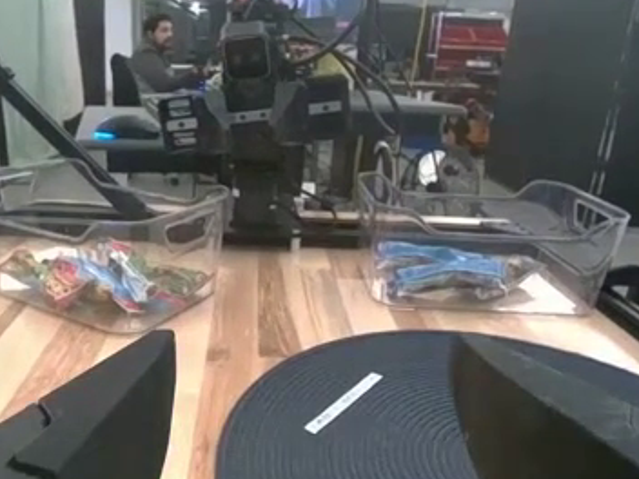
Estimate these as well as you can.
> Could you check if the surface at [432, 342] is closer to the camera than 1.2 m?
Yep
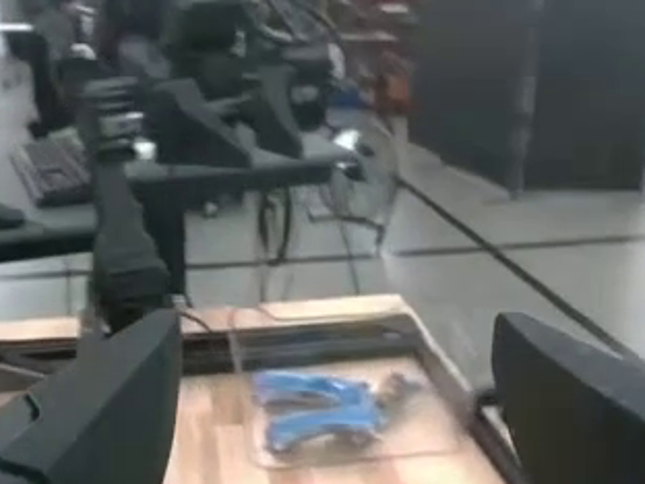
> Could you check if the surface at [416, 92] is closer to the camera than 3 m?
Nope
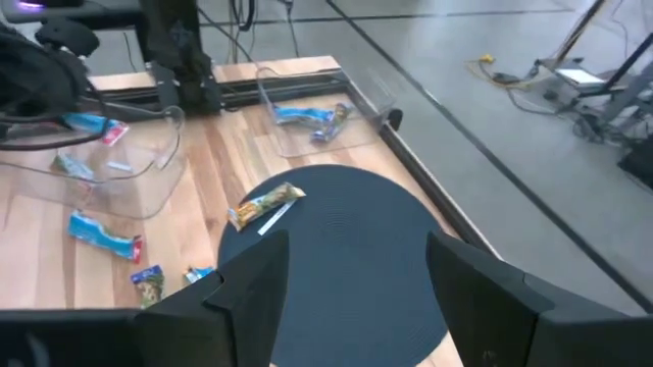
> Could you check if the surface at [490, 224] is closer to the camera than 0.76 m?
Nope
